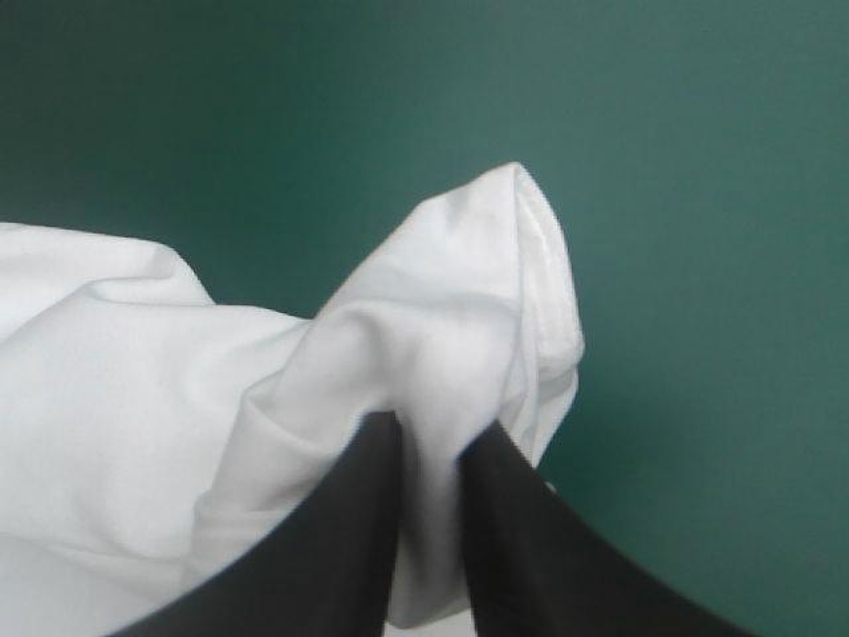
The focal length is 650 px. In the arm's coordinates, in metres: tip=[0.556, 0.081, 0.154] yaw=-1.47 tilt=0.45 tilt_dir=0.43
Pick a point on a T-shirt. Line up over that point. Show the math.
T-shirt: pixel (438, 333)
Spot straight below the gripper: (430, 459)
Gap right in the image ≈ 0.003 m
Gap up in the image ≈ 0.024 m
Image right, in the arm's axes = (cos(yaw), sin(yaw)) = (cos(-1.47), sin(-1.47)) = (0.101, -0.995)
Image up, in the arm's axes = (-sin(yaw), cos(yaw)) = (0.995, 0.101)
Move = gap right × image right + gap up × image up = 0.003 × (0.101, -0.995) + 0.024 × (0.995, 0.101) = (0.024, -0.001) m
Target = tip + move = (0.556, 0.081) + (0.024, -0.001) = (0.580, 0.080) m
Length of the move = √(0.024² + (-0.001)²) = 0.024 m
Already lined up (within 0.02 m)? 0.024 ≥ 0.02, so no
